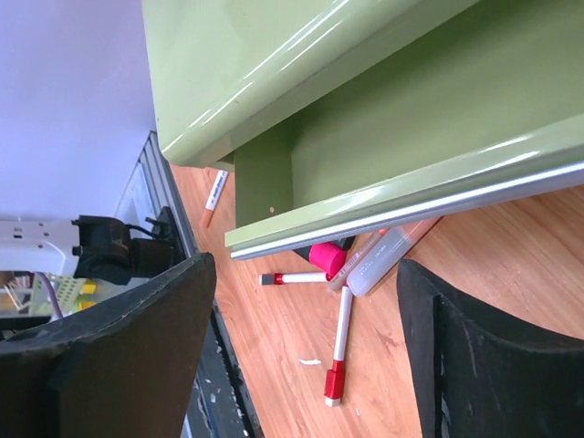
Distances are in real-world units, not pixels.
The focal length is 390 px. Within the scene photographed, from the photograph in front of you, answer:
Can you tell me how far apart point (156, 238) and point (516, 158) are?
60.9 cm

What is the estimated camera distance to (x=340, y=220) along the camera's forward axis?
0.195 metres

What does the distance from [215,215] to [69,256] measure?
193mm

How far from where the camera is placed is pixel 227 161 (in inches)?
11.28

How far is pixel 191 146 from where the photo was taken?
0.814ft

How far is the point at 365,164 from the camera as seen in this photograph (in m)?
0.256

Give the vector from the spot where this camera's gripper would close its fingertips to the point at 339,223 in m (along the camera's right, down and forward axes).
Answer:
(0.019, -0.015, 0.046)

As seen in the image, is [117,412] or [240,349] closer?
[117,412]

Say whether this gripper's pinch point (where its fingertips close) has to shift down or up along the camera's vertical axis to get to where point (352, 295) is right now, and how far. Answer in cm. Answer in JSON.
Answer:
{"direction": "down", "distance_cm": 5.3}

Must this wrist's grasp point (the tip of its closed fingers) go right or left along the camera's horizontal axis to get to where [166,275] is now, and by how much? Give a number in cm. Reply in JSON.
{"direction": "left", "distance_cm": 4.3}

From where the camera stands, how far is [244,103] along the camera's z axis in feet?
0.673

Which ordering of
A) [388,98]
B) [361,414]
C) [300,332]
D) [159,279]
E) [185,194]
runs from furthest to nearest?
[185,194], [300,332], [361,414], [388,98], [159,279]

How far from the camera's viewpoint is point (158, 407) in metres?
0.105

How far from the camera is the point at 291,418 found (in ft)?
1.315

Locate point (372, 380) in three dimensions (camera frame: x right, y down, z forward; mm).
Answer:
(69, 138, 329)

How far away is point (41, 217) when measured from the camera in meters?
0.875

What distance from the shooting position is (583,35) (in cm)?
16.5

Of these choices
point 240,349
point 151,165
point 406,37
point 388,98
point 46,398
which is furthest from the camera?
point 151,165

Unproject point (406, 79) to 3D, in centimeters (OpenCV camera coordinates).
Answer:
(7.2, -8.7, 23.9)

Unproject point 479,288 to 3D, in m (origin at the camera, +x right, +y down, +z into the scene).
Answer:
(0.133, 0.050, 0.269)

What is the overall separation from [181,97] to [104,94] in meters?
0.589

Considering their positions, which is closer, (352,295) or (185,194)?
(352,295)

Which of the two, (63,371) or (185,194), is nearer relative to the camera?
(63,371)

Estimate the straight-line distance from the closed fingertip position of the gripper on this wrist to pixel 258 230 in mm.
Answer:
97

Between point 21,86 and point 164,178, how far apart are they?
0.269 m

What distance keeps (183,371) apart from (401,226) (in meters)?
0.223

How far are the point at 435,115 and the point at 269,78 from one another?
99mm
